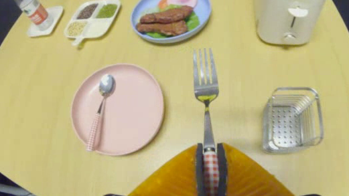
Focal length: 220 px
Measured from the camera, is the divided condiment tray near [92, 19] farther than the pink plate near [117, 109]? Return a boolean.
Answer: True
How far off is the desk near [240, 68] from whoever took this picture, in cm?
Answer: 42.6 cm.
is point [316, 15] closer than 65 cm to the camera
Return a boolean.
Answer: True
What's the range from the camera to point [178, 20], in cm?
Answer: 47.3 cm.
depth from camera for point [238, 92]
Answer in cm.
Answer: 40.4 cm.
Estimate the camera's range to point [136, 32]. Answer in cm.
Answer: 47.7 cm.
